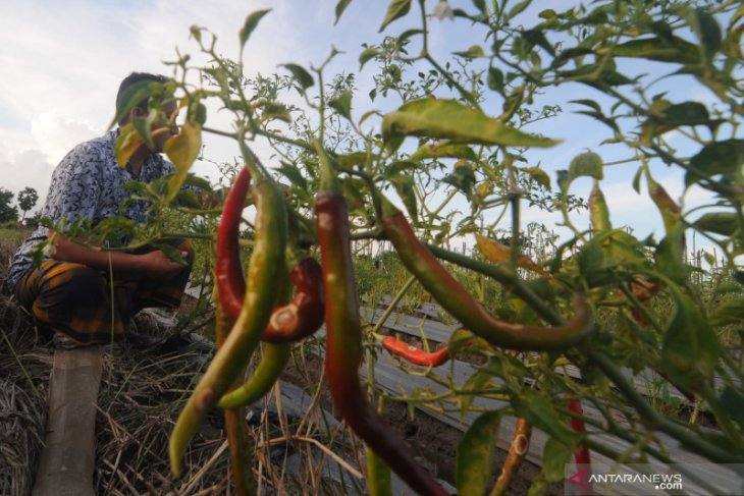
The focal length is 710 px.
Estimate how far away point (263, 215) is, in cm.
28.7
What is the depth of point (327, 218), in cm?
28.8
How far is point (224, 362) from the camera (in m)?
0.286
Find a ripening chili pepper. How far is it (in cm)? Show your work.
Pixel: (245, 321)
Edges: (177, 476), (281, 193)
Apparent size = sqrt((281 - 177)^2 + (476 - 193)^2) = 302 px
Real size: about 12.2 cm
Depth = focal length * real size / apparent size = 710 * 12.2 / 302 = 28.7 cm
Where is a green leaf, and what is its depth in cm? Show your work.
Pixel: (454, 124)
Edges: (384, 116), (558, 141)
Apparent size = sqrt((558 - 384)^2 + (141 - 116)^2) = 176 px
Real size: about 6.8 cm
Depth = focal length * real size / apparent size = 710 * 6.8 / 176 = 27.4 cm
